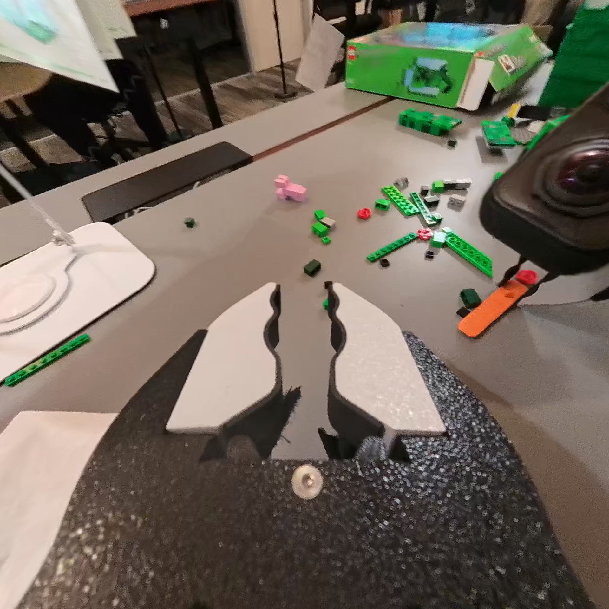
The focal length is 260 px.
Q: Which is closer to the camera if you compare the surface at (335, 97) and the surface at (302, 301)? Tell me briefly.
A: The nearer one is the surface at (302, 301).
Q: i need the depth for the surface at (593, 67)
Give it in mm. Tell me briefly.
A: Maybe 354 millimeters.
Q: What depth does the camera see the surface at (590, 49) at (mm)? Tell me briefly.
A: The camera is 347 millimeters from the surface at (590, 49).
Q: What's the 3D distance the surface at (590, 49) to the surface at (302, 301) (mm)? Tell me briefly.
A: Roughly 530 millimeters.
Q: Estimate depth: the surface at (81, 39). Give it in mm. Tell me briefly.
A: Roughly 179 millimeters.
Q: How far does the camera sit from the surface at (218, 57) (mm)? Tell me briefly.
A: Approximately 3141 millimeters.
Q: In the actual world, the surface at (218, 57) is how far from the surface at (81, 39) (mm)? Tell me briefly.
A: Around 4206 millimeters, point to point.
Q: depth of the surface at (242, 79)
Give it in mm. Tell me briefly.
A: The surface at (242, 79) sits about 3294 millimeters away.
